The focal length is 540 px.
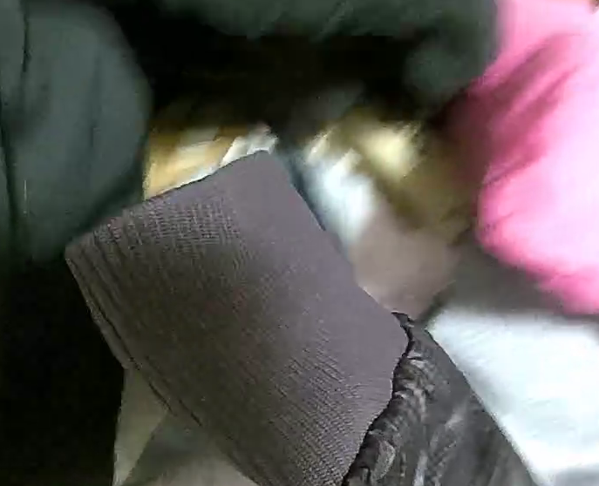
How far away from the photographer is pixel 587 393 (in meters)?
0.270

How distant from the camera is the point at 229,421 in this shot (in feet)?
0.343

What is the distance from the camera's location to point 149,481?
183 millimetres

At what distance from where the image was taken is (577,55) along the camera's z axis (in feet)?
0.593

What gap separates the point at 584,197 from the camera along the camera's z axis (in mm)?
158

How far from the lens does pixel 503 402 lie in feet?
0.872

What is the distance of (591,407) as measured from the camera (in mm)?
266

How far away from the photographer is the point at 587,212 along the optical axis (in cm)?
15.7

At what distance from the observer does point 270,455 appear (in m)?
0.104
